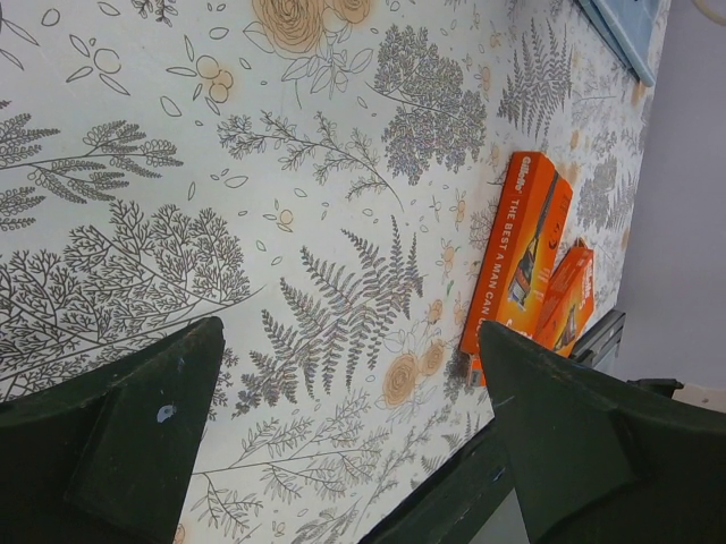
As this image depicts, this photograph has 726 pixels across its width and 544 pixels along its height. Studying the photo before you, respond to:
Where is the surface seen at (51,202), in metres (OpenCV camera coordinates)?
(-0.099, -0.024, 0.143)

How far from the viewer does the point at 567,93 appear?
0.437 metres

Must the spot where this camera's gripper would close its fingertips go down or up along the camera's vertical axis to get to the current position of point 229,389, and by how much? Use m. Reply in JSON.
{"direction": "down", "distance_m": 0.036}

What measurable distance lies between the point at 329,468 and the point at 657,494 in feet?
0.788

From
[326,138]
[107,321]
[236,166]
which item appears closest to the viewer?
[107,321]

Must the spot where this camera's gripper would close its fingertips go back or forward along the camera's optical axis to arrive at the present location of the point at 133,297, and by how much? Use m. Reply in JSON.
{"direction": "forward", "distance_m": 0.019}

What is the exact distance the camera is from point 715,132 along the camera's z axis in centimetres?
67.8

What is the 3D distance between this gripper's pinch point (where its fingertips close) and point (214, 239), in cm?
7.8

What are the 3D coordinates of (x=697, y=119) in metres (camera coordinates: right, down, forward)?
(0.538, -0.246, 0.689)

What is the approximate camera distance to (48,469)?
0.215 ft

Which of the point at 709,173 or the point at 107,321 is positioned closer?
the point at 107,321

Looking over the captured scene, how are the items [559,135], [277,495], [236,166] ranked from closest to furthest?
[236,166] < [277,495] < [559,135]

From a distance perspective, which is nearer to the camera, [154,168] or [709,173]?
[154,168]

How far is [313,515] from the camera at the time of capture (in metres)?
0.276

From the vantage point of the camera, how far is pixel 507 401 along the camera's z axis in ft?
0.402

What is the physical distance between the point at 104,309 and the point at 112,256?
20 millimetres

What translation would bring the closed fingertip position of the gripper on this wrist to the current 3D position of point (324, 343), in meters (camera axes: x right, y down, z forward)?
(-0.015, 0.020, 0.103)

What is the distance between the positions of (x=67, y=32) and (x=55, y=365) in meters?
0.110

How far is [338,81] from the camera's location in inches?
8.70

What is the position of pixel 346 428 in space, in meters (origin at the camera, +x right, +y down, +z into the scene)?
(-0.005, 0.097, 0.283)

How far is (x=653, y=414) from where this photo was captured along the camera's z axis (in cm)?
7.2

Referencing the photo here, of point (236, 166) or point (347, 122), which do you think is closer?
point (236, 166)

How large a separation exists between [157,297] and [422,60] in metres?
0.203

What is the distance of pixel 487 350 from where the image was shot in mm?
141

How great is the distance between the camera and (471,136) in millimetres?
321

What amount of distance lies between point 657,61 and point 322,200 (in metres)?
0.710

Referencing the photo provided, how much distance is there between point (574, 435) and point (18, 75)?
175 mm
